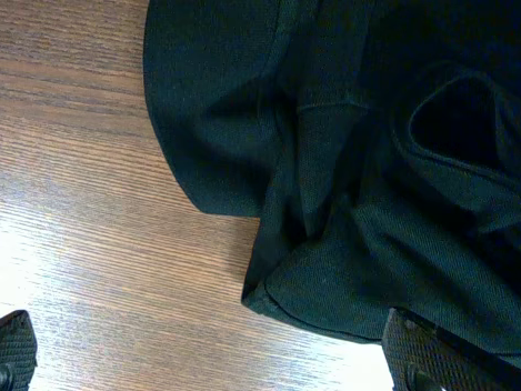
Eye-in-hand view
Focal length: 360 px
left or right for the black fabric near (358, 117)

Pretty sure it's right.

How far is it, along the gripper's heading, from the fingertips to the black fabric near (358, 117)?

Approx. 8.1 cm.

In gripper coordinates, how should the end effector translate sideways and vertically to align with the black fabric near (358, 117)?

You'd move 6.2 cm to the right and 3.7 cm up.

